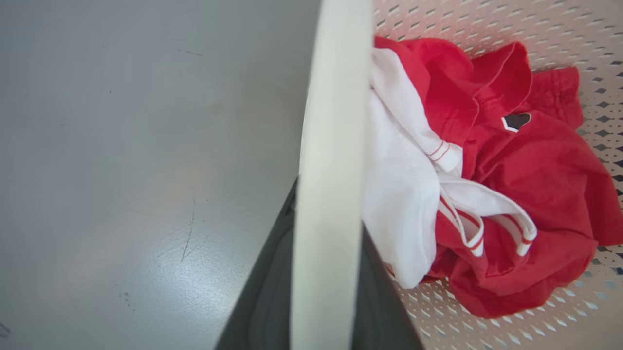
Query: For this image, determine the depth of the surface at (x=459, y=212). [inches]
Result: 5.3 in
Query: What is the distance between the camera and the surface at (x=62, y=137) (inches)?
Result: 6.0 in
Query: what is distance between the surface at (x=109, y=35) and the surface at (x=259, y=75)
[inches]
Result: 3.9 in
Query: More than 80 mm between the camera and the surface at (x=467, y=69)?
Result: Yes
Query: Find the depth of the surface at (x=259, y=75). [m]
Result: 0.176 m
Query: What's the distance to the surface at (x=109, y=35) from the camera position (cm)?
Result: 15.1 cm
